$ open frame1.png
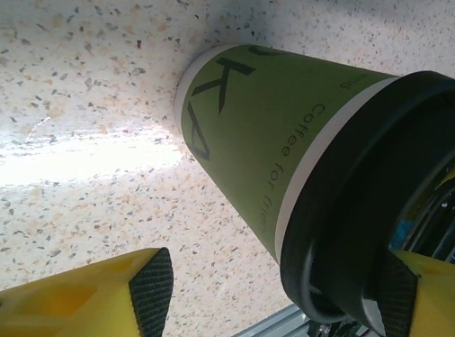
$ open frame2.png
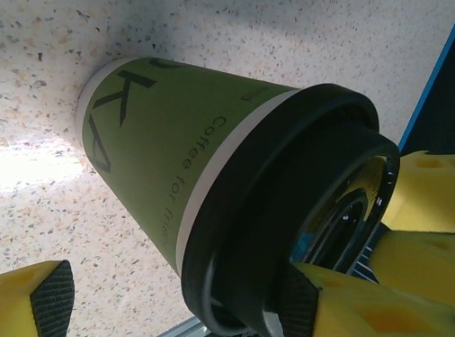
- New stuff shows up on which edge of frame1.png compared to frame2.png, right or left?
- left
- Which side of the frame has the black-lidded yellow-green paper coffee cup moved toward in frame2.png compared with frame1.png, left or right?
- left
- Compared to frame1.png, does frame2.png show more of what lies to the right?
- yes
